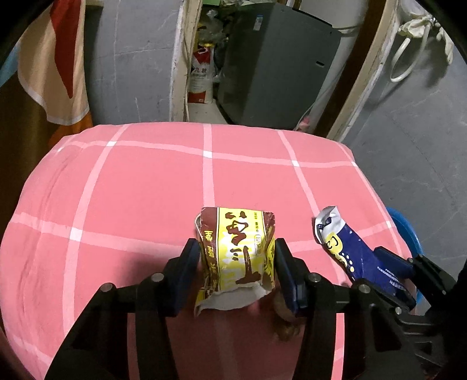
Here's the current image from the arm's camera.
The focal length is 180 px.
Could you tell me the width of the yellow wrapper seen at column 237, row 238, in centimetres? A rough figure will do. about 4 cm
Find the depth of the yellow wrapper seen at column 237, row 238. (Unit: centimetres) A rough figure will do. about 11 cm
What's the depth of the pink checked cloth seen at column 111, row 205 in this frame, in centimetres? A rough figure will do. about 11 cm
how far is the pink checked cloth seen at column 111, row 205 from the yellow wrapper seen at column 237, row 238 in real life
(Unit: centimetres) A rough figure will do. about 10 cm
